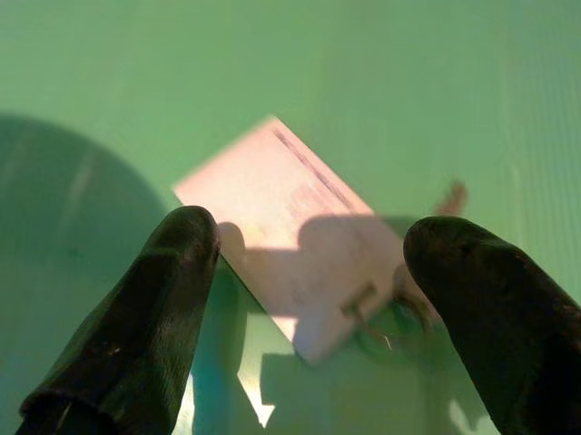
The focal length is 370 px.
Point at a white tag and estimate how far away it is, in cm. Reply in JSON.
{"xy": [307, 246], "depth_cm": 12.0}
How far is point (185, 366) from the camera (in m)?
0.076
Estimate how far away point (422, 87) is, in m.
0.153
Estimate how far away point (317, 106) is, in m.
0.150
